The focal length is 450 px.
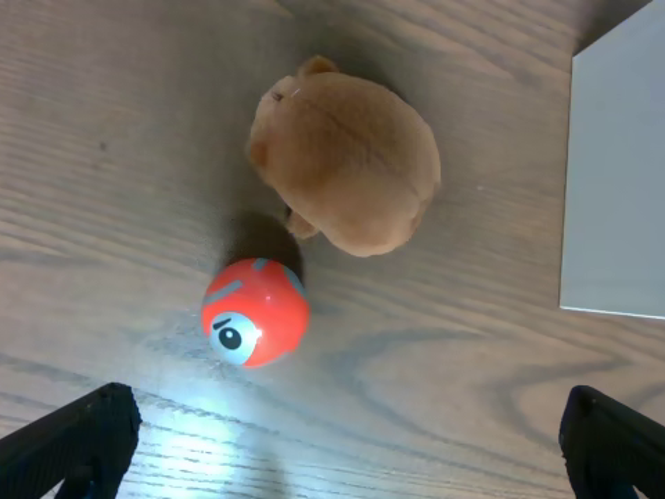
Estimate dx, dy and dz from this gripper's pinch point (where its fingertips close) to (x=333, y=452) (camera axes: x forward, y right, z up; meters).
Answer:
(0.189, -0.001, -0.095)

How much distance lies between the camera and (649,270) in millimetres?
235

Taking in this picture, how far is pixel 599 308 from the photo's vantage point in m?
0.27

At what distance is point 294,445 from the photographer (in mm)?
280

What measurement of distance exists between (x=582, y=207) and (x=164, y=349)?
0.935 feet

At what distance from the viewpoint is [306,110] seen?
0.718ft

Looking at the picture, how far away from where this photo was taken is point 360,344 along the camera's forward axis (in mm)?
291

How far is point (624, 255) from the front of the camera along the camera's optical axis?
255 millimetres

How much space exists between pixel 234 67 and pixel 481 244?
0.20 meters

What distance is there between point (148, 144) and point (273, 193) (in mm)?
81

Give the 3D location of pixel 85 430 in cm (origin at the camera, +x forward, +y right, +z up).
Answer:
(8.0, -4.4, -3.2)

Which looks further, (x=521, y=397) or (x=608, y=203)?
(x=521, y=397)

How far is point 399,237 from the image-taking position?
0.24m

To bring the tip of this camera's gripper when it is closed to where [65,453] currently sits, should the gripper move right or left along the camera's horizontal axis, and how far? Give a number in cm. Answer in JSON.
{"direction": "left", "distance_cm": 4.5}

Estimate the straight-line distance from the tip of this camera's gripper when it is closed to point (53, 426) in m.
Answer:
0.05

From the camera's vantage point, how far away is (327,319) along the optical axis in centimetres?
28.8

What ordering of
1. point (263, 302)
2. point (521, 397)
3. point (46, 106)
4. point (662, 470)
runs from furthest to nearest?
point (521, 397) → point (46, 106) → point (263, 302) → point (662, 470)

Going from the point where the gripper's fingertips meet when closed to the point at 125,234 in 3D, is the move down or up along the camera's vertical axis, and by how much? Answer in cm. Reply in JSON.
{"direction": "up", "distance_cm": 4.3}

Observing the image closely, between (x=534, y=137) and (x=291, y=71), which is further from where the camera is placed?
(x=534, y=137)

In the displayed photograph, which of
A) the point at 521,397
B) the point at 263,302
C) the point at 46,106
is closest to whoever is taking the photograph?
the point at 263,302

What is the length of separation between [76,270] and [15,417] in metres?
0.09

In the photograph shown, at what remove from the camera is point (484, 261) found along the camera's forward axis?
30.7 centimetres

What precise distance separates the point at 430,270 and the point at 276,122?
0.14m

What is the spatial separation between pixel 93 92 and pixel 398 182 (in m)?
0.20

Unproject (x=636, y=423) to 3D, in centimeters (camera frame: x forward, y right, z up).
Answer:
(7.3, 5.0, -2.9)

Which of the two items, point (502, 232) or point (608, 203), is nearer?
point (608, 203)

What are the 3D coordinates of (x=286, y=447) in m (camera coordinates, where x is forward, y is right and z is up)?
(0.280, -0.029, -0.123)
